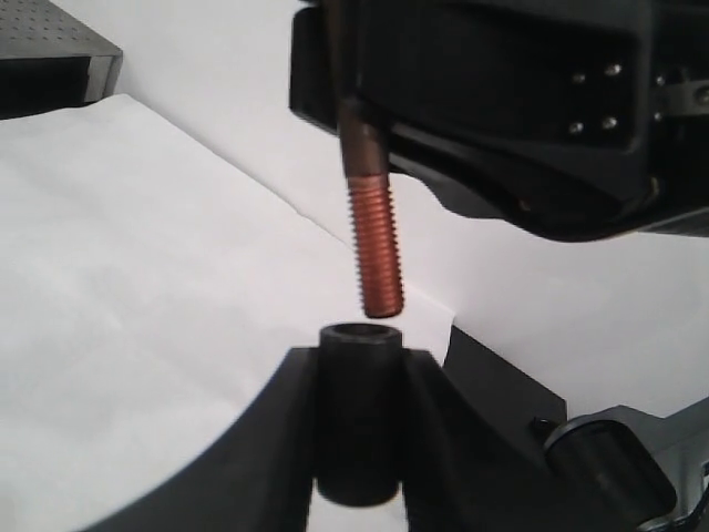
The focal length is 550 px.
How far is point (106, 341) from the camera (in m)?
0.447
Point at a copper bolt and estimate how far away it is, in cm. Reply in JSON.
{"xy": [372, 244], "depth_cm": 10.3}
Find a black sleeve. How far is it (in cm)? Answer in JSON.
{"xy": [359, 431], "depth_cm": 10.2}
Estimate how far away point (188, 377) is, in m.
0.457
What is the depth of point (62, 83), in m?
0.703
